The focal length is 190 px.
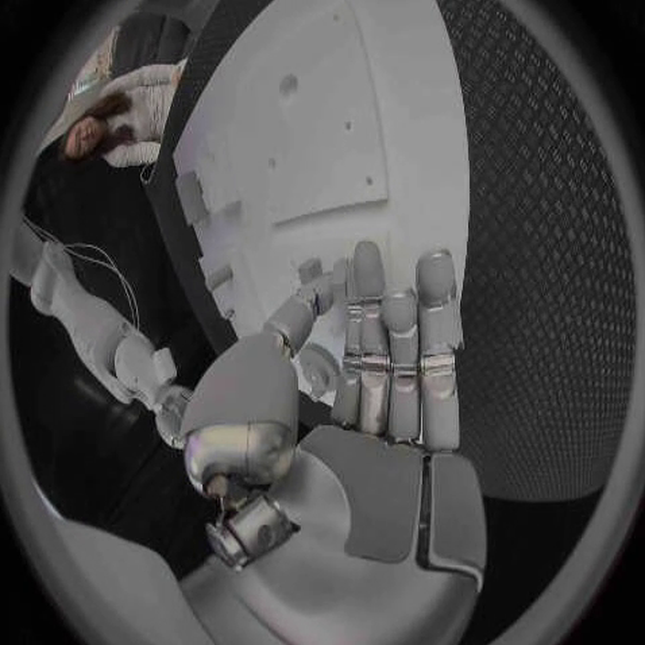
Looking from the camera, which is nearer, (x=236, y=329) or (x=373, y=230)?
(x=373, y=230)

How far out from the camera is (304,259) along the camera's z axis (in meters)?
0.155

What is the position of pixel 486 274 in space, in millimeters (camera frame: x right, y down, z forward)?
(109, -26, 91)

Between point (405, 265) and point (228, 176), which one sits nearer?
point (405, 265)

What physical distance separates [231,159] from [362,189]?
14.6cm

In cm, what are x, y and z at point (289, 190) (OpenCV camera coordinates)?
(-2.6, -8.4, 13.1)

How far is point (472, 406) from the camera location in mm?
141

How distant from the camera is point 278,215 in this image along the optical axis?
0.148 m

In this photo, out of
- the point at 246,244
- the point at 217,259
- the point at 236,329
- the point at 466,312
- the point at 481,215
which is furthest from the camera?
the point at 236,329

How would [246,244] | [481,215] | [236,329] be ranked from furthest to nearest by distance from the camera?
[236,329] > [246,244] > [481,215]

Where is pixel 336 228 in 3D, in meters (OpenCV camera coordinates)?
(0.011, -0.058, 0.135)

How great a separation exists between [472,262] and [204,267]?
374mm

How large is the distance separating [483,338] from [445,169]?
103 mm

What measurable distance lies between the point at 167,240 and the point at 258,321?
47.3 centimetres

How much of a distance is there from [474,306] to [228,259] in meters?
0.269

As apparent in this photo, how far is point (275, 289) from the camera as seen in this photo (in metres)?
0.206

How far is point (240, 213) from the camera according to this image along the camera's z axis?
0.600ft

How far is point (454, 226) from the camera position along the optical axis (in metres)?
0.088

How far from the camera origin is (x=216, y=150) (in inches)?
5.80

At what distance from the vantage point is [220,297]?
0.966 feet

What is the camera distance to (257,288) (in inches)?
9.07

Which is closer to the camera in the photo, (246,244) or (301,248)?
(301,248)

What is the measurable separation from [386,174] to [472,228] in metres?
0.061
